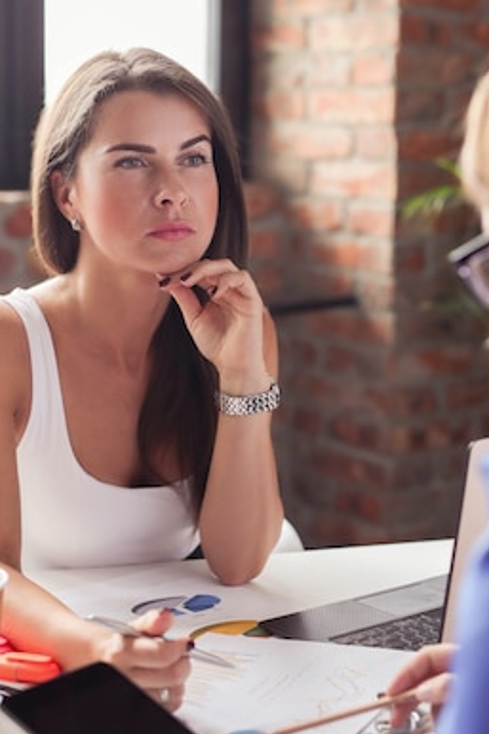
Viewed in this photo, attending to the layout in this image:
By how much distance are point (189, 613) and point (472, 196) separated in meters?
0.68

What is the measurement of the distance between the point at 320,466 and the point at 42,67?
1.14 meters

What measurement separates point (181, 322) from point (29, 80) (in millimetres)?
1361

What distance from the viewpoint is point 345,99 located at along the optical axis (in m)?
3.06

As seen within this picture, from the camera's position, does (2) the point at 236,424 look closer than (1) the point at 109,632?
No

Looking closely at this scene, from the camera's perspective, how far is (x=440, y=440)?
314cm

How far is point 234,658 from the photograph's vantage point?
48.4 inches

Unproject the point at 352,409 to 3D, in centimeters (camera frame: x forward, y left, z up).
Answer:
(315, -25, -10)

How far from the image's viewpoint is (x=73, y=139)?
170cm

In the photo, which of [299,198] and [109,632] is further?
[299,198]

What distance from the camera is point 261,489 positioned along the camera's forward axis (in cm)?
167

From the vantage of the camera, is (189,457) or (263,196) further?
(263,196)

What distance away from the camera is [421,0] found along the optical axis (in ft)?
9.64

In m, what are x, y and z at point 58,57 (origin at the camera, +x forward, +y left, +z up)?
(3.04, 0.43, 0.71)

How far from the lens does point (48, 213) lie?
5.86ft

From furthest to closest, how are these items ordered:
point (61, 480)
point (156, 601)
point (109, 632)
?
point (61, 480) > point (156, 601) > point (109, 632)

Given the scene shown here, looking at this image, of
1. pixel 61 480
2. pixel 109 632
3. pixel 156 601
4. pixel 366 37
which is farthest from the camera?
pixel 366 37

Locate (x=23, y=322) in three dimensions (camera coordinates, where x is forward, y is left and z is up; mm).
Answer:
(1686, 278, 56)

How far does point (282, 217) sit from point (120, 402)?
158 centimetres

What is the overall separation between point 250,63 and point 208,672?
7.75 ft

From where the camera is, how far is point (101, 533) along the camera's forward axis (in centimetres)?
165

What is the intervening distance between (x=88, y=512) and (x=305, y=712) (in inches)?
23.9

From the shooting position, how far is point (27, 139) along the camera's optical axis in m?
3.01
